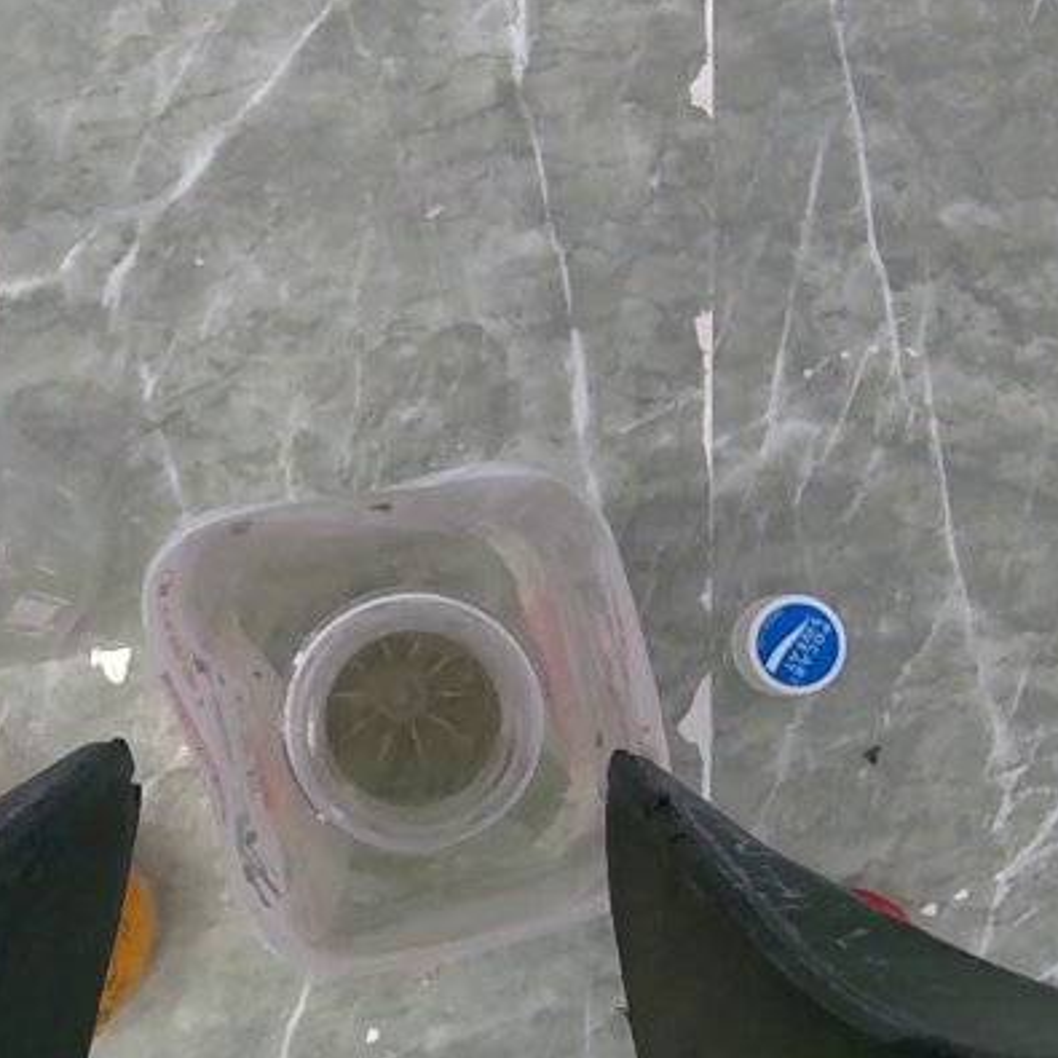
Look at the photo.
**Question:** How wide should I open the fingers to get around the blue cap at pixel x=791, y=630?
**Answer:** roughly 3.2 centimeters

**Question:** What's the z-distance of the blue cap at pixel x=791, y=630 from the camera?
**Answer:** 33.8 centimeters from the camera.

